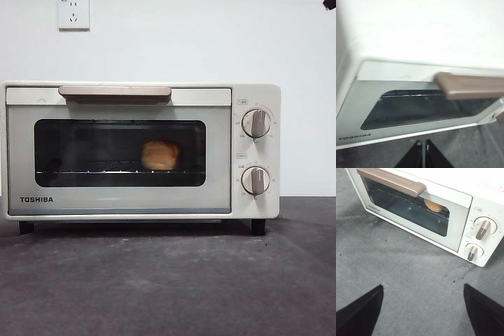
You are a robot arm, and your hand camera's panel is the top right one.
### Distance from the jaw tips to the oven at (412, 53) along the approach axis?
Close to 58 mm.

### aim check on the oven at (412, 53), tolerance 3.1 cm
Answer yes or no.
no

